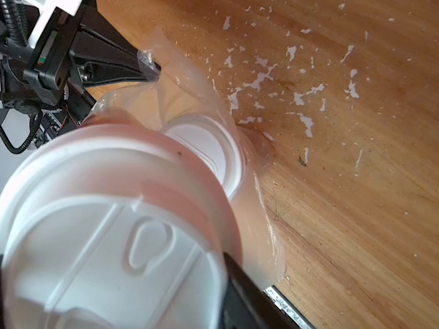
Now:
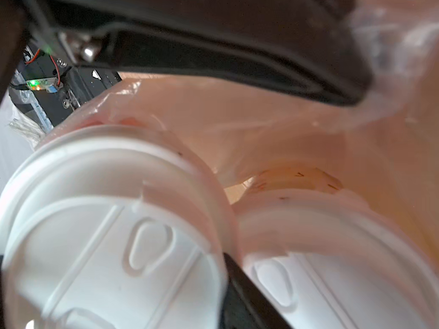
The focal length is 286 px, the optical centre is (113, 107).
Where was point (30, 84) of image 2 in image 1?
hidden
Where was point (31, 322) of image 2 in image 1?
moved
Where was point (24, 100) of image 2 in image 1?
hidden
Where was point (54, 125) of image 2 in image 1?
hidden
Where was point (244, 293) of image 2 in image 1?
on the gripper
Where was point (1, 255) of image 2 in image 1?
on the gripper
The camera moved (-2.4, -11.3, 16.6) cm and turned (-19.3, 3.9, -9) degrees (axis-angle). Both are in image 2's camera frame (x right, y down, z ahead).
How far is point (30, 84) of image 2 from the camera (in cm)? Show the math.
In image 1: hidden, so can't triangulate
Depth ≈ 39.3 cm
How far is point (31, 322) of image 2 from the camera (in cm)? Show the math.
In image 1: it moved, so can't triangulate
Depth ≈ 8.7 cm
